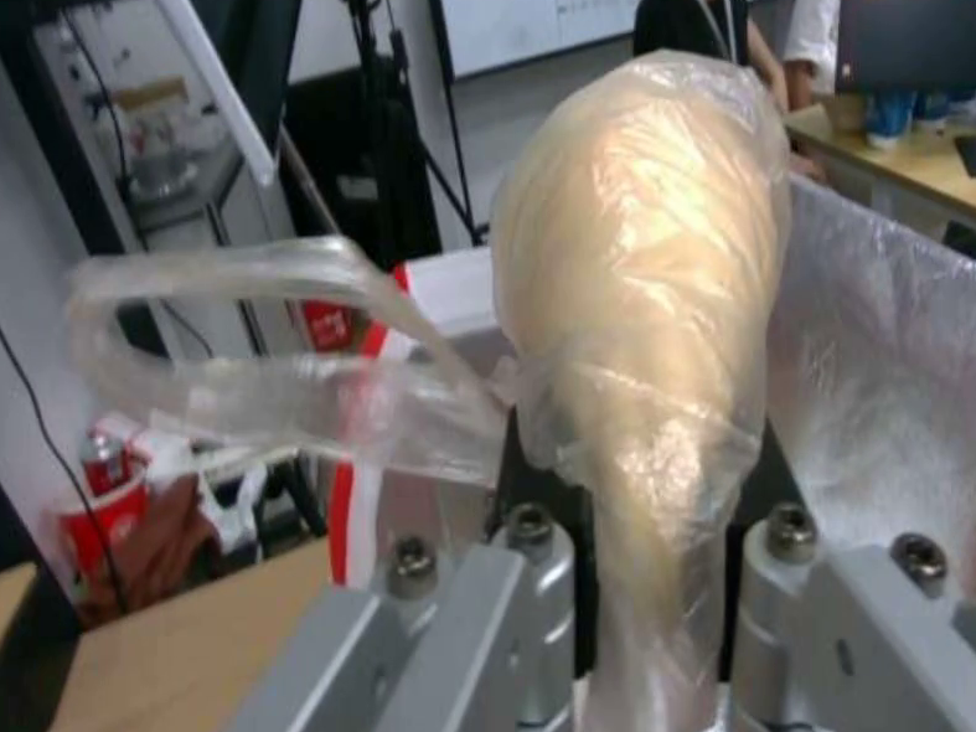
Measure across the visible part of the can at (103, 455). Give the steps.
Real size ~ 8.8 cm
Edges: (96, 432), (113, 490)
Apparent size = sqrt((113 - 96)**2 + (490 - 432)**2) = 60 px
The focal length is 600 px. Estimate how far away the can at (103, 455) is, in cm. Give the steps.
Distance from the camera = focal length * real size / apparent size = 600 * 8.8 / 60 = 88.0 cm
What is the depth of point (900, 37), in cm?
107.5
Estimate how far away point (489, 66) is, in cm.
216.4
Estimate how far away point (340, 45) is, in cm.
220.8
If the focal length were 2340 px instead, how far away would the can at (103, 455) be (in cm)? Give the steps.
Distance from the camera = focal length * real size / apparent size = 2340 * 8.8 / 60 = 343.2 cm
